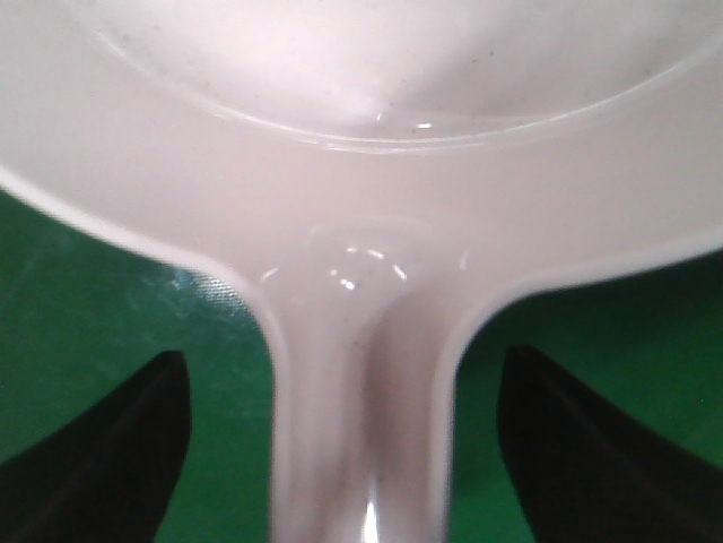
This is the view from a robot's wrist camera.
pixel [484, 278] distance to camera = 114 millimetres
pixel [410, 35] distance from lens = 116 millimetres
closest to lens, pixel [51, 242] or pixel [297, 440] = pixel [297, 440]
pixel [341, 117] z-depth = 136 millimetres
